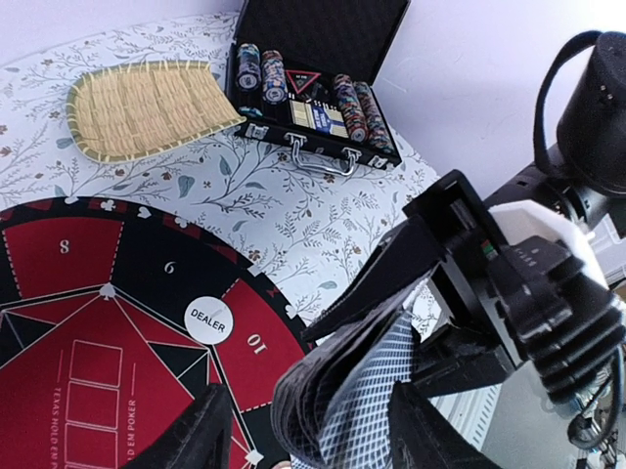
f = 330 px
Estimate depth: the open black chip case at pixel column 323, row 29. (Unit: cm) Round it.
That's 53 cm.
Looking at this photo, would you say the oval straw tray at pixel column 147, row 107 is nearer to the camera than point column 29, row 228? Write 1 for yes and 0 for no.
0
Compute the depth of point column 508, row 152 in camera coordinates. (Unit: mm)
595 mm, roughly.
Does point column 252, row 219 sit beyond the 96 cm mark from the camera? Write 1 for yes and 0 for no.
0
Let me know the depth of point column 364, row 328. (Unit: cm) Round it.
The camera is 11 cm from point column 364, row 328.
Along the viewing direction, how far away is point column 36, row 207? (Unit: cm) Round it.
26 cm or so.
